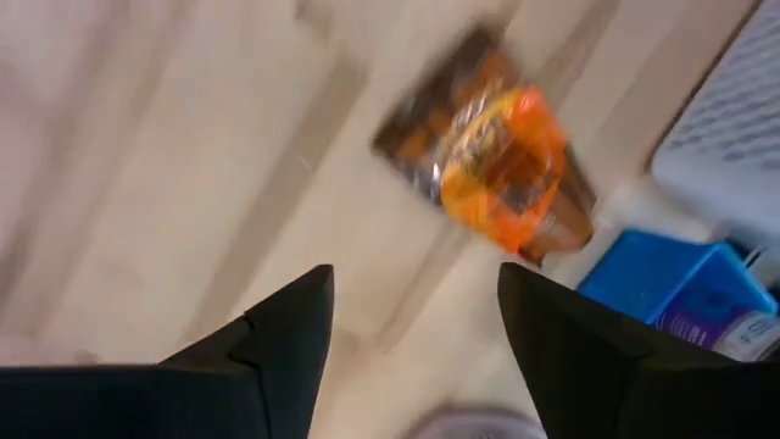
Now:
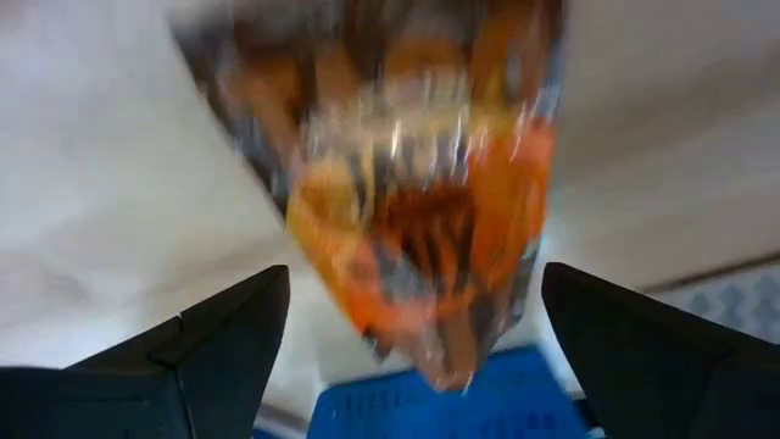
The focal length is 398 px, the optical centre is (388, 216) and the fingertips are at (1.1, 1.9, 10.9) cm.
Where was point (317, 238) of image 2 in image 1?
[465, 211]
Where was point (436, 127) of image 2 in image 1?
[486, 118]
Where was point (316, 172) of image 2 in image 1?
[446, 173]
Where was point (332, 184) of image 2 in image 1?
[455, 174]
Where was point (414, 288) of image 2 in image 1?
[533, 197]
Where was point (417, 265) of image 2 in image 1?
[521, 184]
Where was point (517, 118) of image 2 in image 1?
[517, 92]
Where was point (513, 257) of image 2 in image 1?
[560, 154]
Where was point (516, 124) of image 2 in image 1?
[521, 93]
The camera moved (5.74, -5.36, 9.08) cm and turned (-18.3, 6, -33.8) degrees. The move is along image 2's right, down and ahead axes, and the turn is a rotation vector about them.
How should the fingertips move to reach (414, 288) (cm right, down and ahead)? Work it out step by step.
In image 1: (533, 197)
Lens distortion: small
With the camera's turn undone = (533, 197) rotated by (18.3, -6, 33.8) degrees = (516, 149)
Shift in y = 149 - 288 = -139 px
Pixels from centre = 149 - 216 = -67 px
Depth = (focal length * move down - pixels from centre * move ahead) / shift = (398 * (-5.36) - (-67) * 9.08) / (-139) = (-2133.28 - (-608.36)) / (-139) = -1524.92 / (-139) = 11.0 cm
Right of the camera = (x - centre x) * depth / focal length = (414 - 388) * 11.0 / 398 = 0.7 cm
Down from the camera = (y - centre y) * depth / focal length = (288 - 216) * 11.0 / 398 = 2.0 cm
Offset = (right, down, depth) - fingertips = (0.7, 2.0, 11.0) - (1.1, 1.9, 10.9) = (-0.4, 0.1, 0.1) cm
If I closed now, would that point be between the fingertips? yes
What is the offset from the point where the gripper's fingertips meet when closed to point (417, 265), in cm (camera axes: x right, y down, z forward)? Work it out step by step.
In image 1: (521, 184)
Lens distortion: small
With the camera's turn undone = (521, 184) rotated by (18.3, -6, 33.8) degrees = (515, 131)
Shift in y = 131 - 265 = -134 px
Pixels from centre = 131 - 216 = -85 px
Depth = (focal length * move down - pixels from centre * move ahead) / shift = (398 * (-5.36) - (-85) * 9.08) / (-134) = (-2133.28 - (-771.8)) / (-134) = -1361.48 / (-134) = 10.2 cm
Right of the camera = (x - centre x) * depth / focal length = (417 - 388) * 10.2 / 398 = 0.7 cm
Down from the camera = (y - centre y) * depth / focal length = (265 - 216) * 10.2 / 398 = 1.3 cm
Offset = (right, down, depth) - fingertips = (0.7, 1.3, 10.2) - (1.1, 1.9, 10.9) = (-0.4, -0.6, -0.7) cm
If I closed now, would that point be between the fingertips? yes
